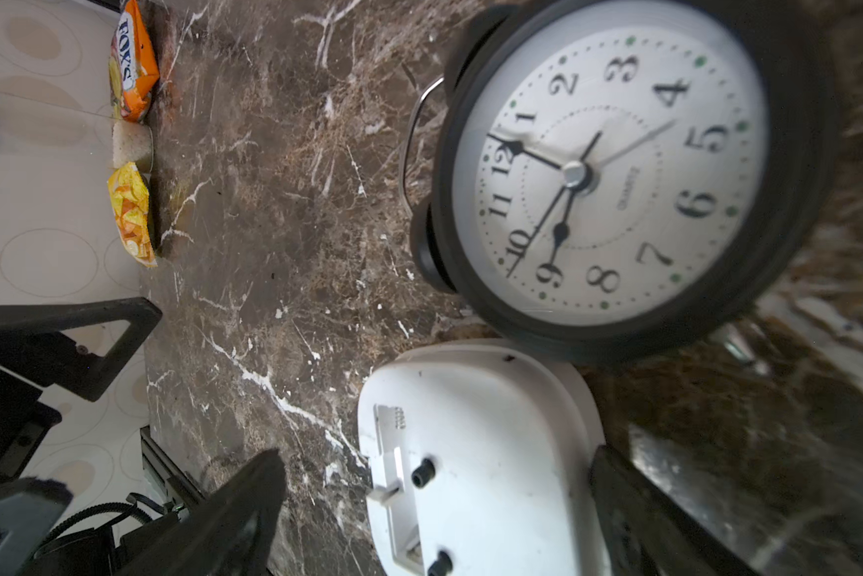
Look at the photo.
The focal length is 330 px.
From the camera's view, the black twin-bell clock at (626, 172) is not on which side of the white clock at (482, 445): left or right?
Left

If the gripper sweeps from the far left of the camera view to the far right, does it pass the black twin-bell clock at (626, 172) after or before passing its current position?
After

